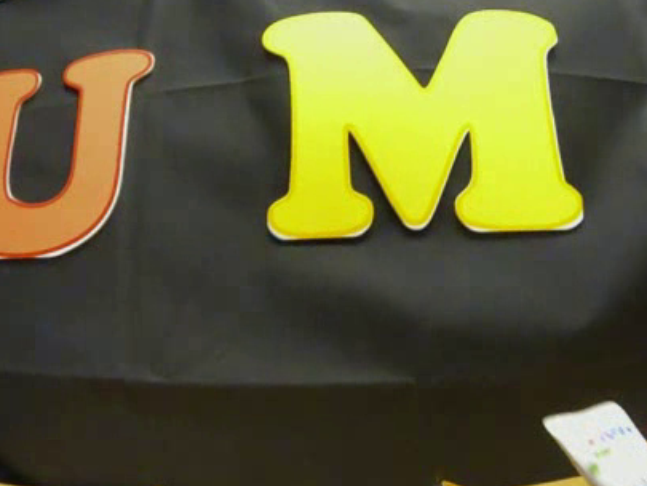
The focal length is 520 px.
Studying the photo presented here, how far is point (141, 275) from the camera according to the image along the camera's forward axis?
19.06 inches

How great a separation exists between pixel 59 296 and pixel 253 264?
0.682 feet

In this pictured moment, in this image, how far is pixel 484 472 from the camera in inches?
18.34

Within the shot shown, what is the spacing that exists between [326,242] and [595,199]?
0.301 metres

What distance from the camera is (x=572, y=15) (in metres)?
0.531

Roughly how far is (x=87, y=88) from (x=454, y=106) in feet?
1.339

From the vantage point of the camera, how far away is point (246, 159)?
0.510m

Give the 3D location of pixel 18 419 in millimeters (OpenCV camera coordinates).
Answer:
(-335, 212, 455)

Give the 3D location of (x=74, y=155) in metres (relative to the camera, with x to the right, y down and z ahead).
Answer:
(-0.271, -0.113, 0.506)

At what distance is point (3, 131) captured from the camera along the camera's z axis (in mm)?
507

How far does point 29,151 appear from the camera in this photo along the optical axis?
0.506m

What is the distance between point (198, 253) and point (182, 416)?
0.604ft

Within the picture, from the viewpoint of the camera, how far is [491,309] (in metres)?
0.480

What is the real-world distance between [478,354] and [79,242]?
0.425 m

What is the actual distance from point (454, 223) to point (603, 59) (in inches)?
12.75

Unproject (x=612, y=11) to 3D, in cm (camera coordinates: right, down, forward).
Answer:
(38.1, -35.7, 53.5)

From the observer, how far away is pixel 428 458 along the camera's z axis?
46.3 centimetres

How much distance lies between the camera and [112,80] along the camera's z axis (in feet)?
1.713
